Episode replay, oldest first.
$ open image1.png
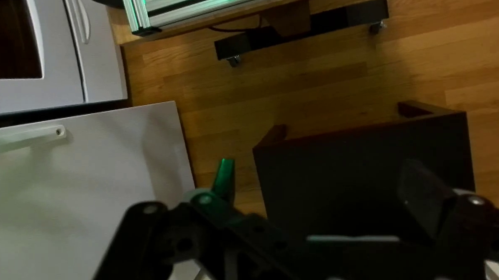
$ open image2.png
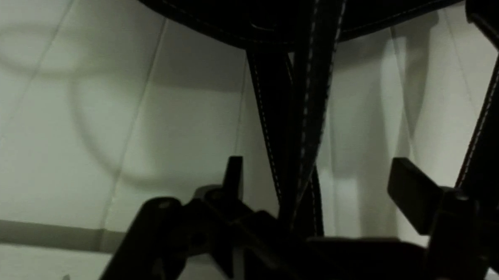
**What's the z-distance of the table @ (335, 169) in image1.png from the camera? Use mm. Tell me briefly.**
About 815 mm.

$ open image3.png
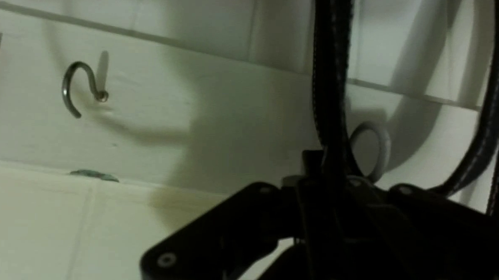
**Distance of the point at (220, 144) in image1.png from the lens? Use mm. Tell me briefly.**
The depth is 1410 mm.

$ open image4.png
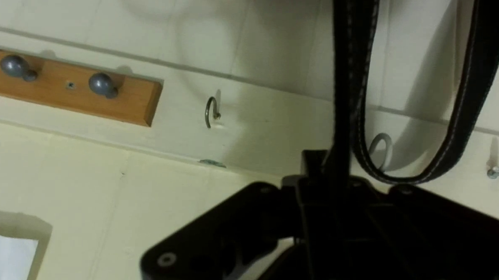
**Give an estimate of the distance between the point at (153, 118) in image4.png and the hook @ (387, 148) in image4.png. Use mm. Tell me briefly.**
It comes to 233 mm.

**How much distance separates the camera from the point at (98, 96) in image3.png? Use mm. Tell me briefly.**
It's 183 mm away.

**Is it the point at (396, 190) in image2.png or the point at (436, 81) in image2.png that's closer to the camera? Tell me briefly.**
It's the point at (396, 190) in image2.png.

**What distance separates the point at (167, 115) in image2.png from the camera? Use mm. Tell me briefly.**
It's roughly 250 mm from the lens.

